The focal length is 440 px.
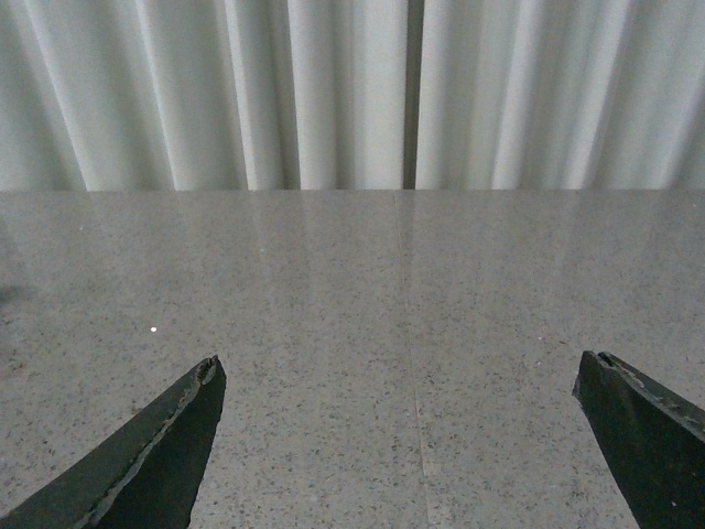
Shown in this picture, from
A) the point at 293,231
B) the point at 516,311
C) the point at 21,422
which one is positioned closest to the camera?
the point at 21,422

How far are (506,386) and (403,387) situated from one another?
0.074 metres

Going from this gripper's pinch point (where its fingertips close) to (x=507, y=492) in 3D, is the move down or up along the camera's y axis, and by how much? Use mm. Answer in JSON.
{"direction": "down", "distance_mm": 103}

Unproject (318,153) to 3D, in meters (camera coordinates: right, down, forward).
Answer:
(-0.052, -0.177, 0.668)

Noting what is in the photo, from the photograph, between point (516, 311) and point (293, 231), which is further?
point (293, 231)

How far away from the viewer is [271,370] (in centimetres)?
33.1

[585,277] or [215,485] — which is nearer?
[215,485]

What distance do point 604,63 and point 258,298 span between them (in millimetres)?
553

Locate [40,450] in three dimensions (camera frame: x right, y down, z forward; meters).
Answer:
(-0.195, 0.113, 0.271)

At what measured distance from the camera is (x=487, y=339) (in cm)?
35.9

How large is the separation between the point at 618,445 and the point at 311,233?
1.538 ft

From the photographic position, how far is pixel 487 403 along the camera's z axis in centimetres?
30.1

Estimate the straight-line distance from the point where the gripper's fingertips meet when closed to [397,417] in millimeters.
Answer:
206

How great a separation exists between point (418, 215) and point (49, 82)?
569 mm

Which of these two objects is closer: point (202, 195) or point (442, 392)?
point (442, 392)

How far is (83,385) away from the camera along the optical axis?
0.319m

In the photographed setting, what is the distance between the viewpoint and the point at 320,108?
0.635 m

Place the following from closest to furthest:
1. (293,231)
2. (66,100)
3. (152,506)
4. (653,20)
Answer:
(152,506) → (293,231) → (653,20) → (66,100)

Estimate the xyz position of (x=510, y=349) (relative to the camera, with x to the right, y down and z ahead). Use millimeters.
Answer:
(125, 64, 348)

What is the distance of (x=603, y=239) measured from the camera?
0.514 metres

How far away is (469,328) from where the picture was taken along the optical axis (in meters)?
0.372

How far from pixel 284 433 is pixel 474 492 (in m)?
0.119

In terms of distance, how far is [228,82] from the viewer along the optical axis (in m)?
0.650

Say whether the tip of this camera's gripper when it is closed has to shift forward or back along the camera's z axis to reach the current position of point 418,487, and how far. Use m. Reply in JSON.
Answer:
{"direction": "forward", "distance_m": 0.148}

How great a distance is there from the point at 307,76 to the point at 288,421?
0.490 meters

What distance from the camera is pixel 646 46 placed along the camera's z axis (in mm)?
592

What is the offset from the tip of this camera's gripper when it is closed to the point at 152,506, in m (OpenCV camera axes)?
(-0.041, 0.016, -0.029)
